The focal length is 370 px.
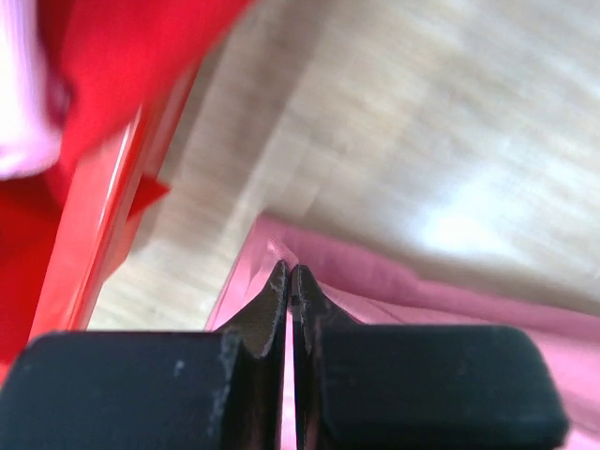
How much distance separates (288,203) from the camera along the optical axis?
179 mm

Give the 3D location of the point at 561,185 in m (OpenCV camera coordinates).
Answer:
(0.114, -0.018, 0.159)

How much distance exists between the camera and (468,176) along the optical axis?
0.16 metres

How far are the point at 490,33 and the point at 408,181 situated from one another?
6.5 cm

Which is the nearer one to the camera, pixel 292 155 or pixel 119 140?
pixel 119 140

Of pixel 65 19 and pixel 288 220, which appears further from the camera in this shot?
pixel 288 220

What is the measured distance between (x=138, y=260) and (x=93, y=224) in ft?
0.34

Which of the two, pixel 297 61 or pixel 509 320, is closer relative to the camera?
pixel 297 61

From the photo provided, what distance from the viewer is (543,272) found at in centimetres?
17.5

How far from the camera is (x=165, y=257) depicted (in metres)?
0.20

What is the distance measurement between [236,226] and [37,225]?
101 millimetres

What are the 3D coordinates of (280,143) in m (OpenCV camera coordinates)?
(-0.009, -0.038, 0.168)

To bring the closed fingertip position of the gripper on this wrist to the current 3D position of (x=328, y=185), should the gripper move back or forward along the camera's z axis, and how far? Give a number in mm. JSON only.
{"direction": "forward", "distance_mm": 23}

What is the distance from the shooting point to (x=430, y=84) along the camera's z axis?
0.15m

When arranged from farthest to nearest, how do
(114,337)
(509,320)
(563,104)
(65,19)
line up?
(509,320)
(563,104)
(65,19)
(114,337)

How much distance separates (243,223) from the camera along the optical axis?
18.6cm

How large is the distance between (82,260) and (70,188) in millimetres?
23

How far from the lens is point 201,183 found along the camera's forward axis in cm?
18.0

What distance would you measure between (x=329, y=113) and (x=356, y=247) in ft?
0.21

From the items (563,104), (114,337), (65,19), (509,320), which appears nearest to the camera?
(114,337)

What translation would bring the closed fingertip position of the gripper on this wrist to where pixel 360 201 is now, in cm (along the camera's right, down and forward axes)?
(3.1, -3.0, 2.4)

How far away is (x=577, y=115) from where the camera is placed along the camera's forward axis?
14.8cm

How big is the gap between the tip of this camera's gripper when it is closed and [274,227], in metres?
0.04

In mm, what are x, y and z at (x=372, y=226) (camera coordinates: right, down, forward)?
(35, 0, 178)

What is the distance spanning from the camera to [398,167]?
165mm

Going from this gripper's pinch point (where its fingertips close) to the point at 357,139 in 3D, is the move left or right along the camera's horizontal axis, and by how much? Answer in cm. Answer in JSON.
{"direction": "right", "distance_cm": 2.8}

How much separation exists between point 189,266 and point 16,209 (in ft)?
0.29
